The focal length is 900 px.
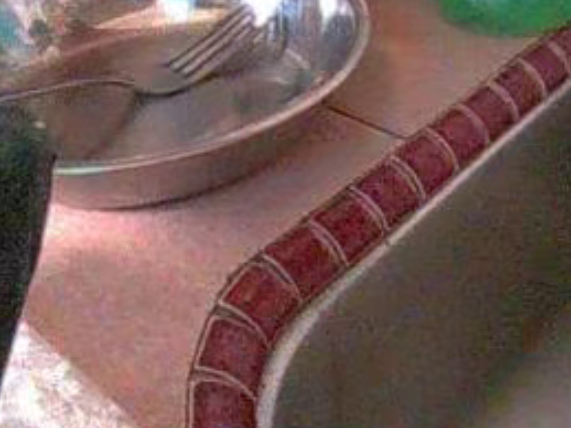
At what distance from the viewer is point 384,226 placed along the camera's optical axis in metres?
0.271

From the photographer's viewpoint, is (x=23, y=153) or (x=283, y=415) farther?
(x=283, y=415)

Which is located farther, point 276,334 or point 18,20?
point 18,20

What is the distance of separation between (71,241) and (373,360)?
9.9 cm

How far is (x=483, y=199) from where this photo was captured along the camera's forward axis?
306 millimetres

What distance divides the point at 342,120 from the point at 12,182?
0.727 ft

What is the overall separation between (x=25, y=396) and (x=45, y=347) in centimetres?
2.0

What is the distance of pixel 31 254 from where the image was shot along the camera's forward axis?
0.095 meters

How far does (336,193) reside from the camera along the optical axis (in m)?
0.276

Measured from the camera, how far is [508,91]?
314 millimetres

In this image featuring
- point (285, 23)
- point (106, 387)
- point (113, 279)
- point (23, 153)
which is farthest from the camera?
point (285, 23)

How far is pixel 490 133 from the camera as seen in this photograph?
0.996ft

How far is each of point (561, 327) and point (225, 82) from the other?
18.0cm

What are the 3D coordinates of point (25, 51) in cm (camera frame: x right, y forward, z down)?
(-10.2, 33.9, -6.3)

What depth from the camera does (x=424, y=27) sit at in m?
0.348

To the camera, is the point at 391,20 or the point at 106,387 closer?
the point at 106,387

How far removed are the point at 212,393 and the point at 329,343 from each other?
5.0 centimetres

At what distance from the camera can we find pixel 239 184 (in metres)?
0.278

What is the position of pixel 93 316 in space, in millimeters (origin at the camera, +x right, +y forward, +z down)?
(-51, 238, 26)

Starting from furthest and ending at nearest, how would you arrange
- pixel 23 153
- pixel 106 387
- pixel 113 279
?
pixel 113 279 → pixel 106 387 → pixel 23 153

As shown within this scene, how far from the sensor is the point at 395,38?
34.2 centimetres

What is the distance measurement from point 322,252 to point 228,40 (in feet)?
0.380

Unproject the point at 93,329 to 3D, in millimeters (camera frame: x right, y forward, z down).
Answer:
(-50, 234, 29)
